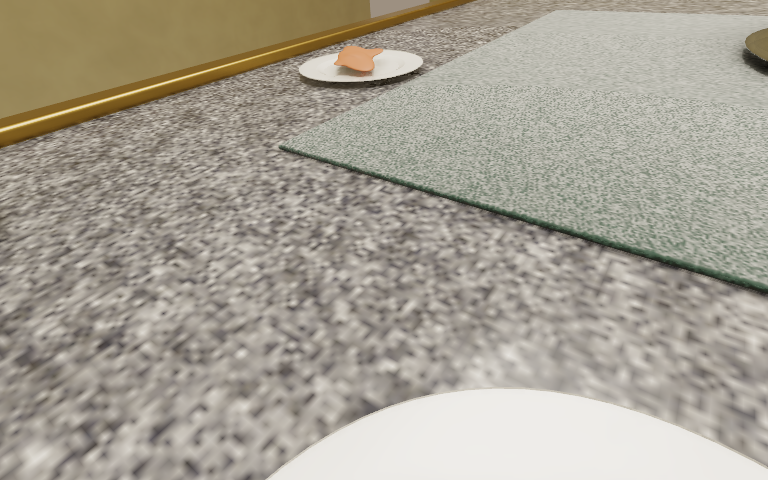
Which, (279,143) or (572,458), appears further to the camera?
(279,143)

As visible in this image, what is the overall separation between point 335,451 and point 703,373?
0.238 meters

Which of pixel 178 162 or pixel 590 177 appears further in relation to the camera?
pixel 178 162

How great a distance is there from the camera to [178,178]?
52.2 centimetres

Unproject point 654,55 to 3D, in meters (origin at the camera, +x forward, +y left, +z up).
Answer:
(0.844, -0.573, 0.391)

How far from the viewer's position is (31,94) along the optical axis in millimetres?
3355

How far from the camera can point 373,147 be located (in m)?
0.547

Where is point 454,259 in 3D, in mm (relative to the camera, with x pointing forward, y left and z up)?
(361, -64, -18)

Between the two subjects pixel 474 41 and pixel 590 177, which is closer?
pixel 590 177

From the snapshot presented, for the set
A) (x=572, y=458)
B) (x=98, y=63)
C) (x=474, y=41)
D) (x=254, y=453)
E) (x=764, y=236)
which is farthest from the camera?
(x=98, y=63)

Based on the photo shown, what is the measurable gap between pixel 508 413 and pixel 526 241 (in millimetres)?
194

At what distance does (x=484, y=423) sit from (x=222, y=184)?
42.1 cm

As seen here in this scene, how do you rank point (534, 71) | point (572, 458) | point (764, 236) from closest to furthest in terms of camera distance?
point (572, 458) → point (764, 236) → point (534, 71)

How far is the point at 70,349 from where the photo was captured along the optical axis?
0.301m

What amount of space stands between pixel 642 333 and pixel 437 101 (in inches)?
20.16

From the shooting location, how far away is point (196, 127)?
0.671m

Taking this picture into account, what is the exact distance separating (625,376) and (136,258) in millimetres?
425

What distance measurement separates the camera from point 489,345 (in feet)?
0.929

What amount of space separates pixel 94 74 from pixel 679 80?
4.528 metres

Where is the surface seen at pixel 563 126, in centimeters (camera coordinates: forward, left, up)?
(56.8, -25.6, 16.2)

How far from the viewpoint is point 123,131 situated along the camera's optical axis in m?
0.675

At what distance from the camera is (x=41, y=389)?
0.275 metres

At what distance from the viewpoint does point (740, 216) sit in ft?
1.230
